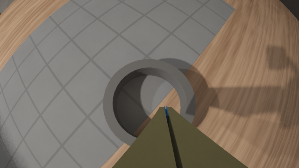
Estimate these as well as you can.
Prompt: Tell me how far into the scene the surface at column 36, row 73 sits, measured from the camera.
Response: Looks like 16.6 cm.

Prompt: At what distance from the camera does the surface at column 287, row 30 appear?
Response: I'd estimate 24.0 cm.

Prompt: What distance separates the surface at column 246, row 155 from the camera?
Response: 14.7 cm, roughly.

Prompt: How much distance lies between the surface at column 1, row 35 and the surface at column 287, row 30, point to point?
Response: Estimated: 75.9 cm.

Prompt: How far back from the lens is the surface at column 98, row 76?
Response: The camera is 17.0 cm from the surface at column 98, row 76.

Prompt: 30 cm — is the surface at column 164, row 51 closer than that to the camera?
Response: yes

